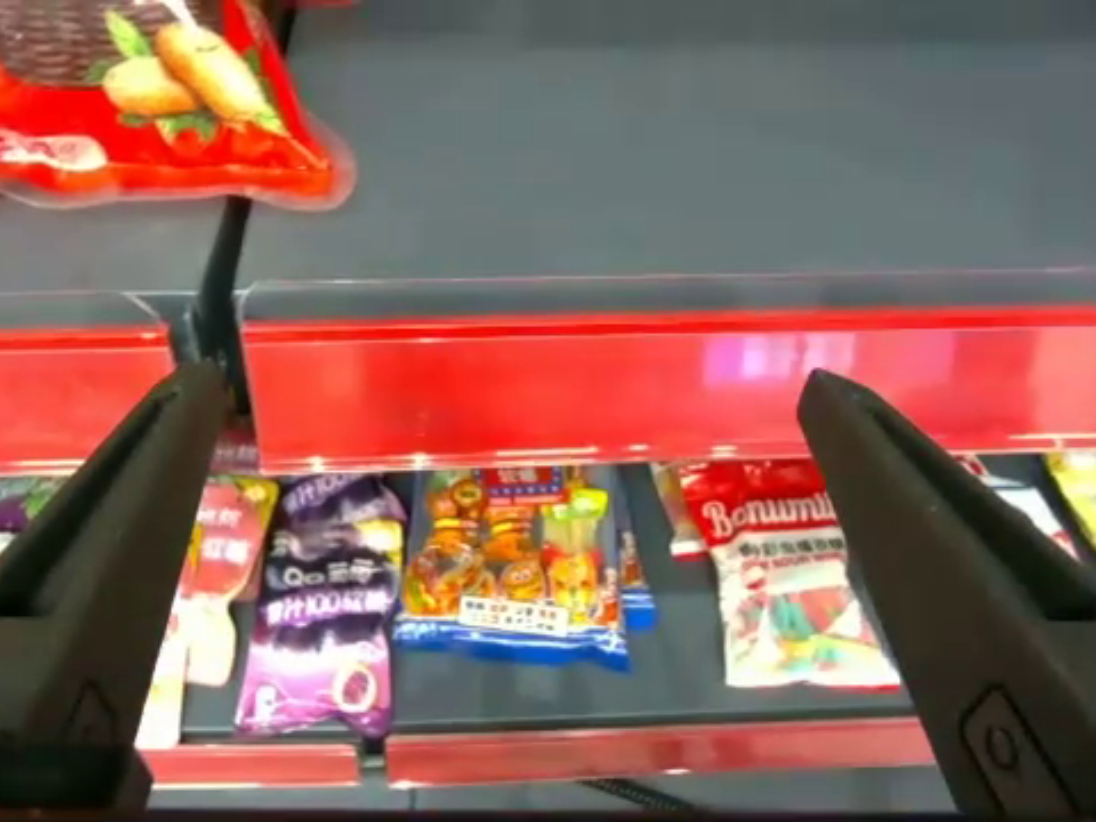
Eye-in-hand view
Measured across, the purple packet at (316, 672) comes to 9 cm.
The distance from the camera to the red shelf lip at (818, 743) is 48 cm.
The range from the camera to the purple packet at (316, 672) is 48 cm.
In real life, the purple packet at (316, 672) is about 13 cm long.
